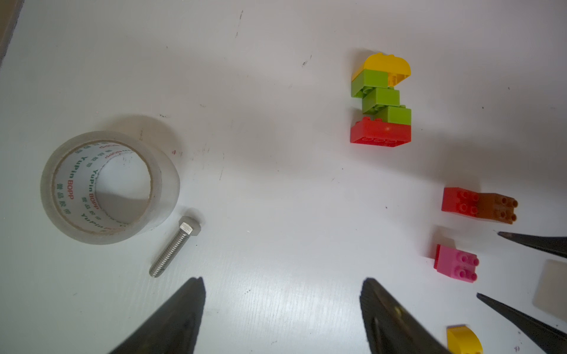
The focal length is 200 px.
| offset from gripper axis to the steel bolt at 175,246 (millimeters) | 114 left; 69 down |
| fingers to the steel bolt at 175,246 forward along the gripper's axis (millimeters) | 94 |
